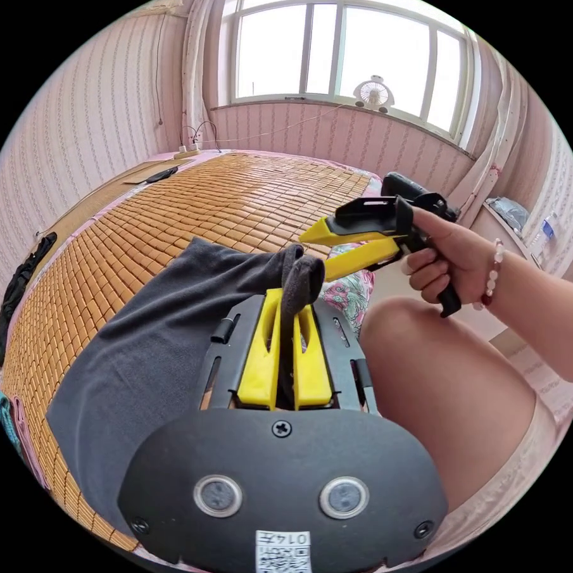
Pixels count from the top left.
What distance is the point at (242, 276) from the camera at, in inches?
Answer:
9.4 inches
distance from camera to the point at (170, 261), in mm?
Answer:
265 millimeters
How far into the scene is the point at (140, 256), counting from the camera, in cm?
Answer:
27.7 centimeters
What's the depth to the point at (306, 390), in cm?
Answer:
6.2 centimeters
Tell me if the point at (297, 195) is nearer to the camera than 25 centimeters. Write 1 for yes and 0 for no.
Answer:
0
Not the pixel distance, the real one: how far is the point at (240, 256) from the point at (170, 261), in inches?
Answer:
5.1 inches
